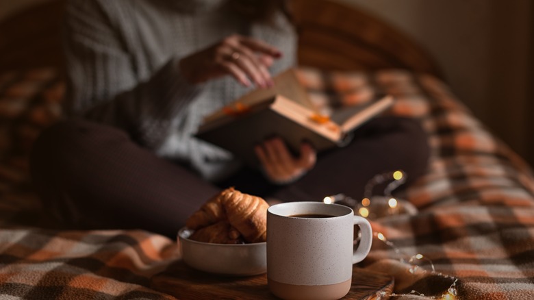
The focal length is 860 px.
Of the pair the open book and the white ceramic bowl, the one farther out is the open book.
